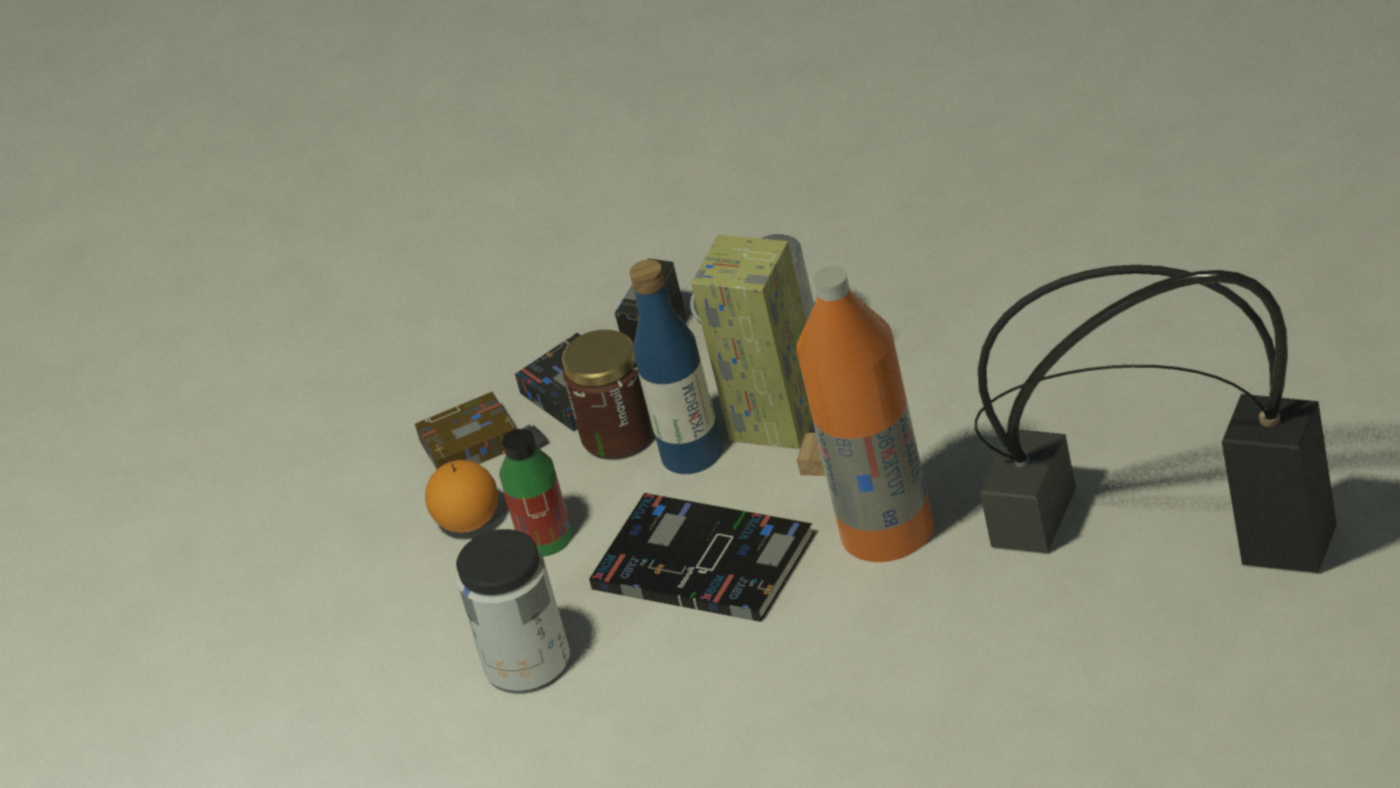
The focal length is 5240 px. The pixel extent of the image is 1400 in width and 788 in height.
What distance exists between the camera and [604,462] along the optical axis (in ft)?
16.498

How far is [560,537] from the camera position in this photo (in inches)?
194.34

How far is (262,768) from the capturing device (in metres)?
4.797

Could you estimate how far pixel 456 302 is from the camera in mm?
5255

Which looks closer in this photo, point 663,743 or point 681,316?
point 663,743

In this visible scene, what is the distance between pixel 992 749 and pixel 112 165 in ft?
4.506

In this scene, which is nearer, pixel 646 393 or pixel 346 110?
pixel 646 393

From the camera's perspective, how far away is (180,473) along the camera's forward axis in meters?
5.135

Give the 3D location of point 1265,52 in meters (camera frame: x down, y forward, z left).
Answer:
(-0.346, 5.312, -0.573)

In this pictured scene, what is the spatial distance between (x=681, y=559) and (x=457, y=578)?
23.6 centimetres

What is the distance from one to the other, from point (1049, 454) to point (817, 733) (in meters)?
0.348

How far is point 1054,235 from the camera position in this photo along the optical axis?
5157 millimetres

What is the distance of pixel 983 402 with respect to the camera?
4739 millimetres

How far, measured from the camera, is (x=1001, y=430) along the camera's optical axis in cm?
476.9

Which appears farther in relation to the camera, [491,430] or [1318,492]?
[491,430]

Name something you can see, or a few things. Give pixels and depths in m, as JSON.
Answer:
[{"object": "bottle", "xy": [672, 378], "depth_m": 4.914}, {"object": "jar", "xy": [511, 610], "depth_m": 4.738}]

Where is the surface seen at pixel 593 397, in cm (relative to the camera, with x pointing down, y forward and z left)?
(0.3, 497.4, 10.1)

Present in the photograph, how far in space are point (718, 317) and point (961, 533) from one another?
0.305 metres
